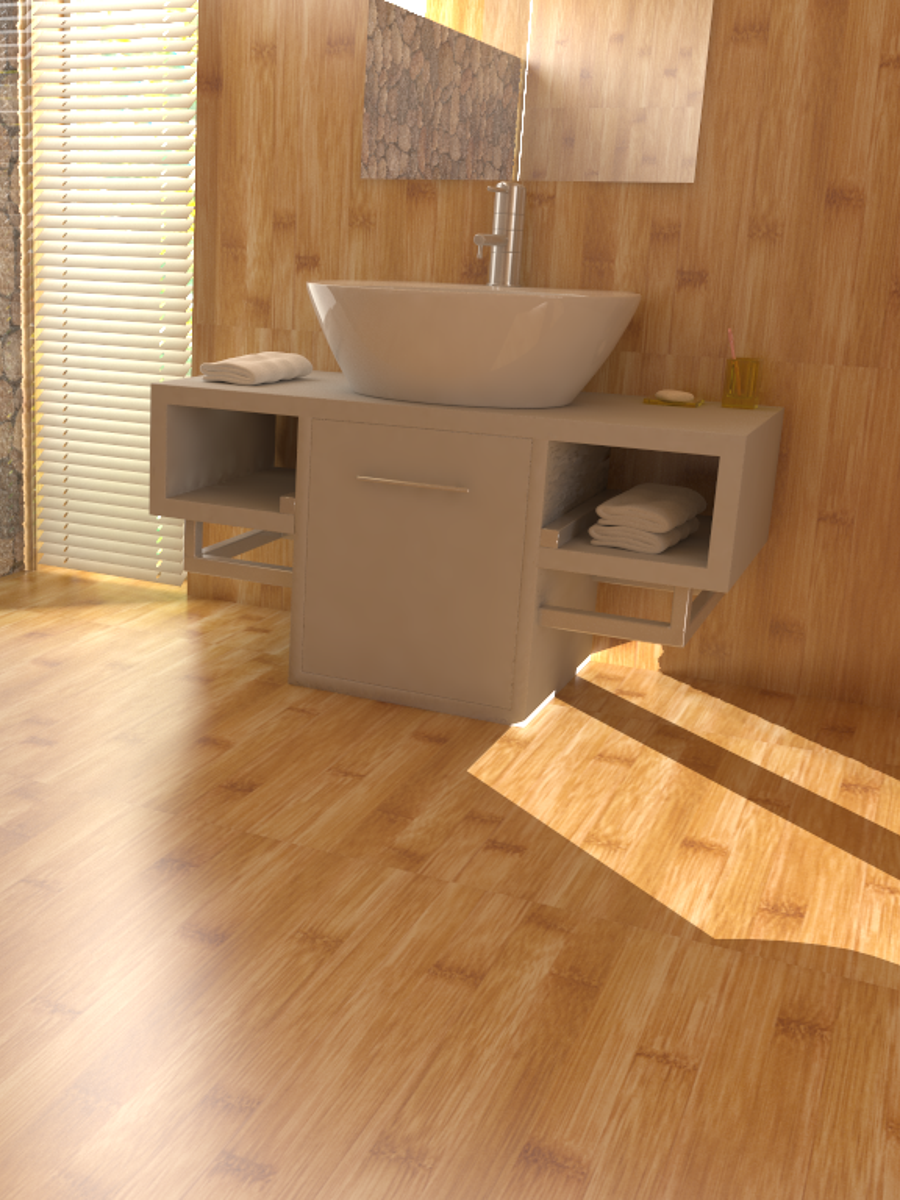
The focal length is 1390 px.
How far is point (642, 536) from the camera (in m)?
2.52
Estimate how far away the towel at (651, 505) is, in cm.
253.4
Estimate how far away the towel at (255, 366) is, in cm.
286.8
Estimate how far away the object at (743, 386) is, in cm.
265.3
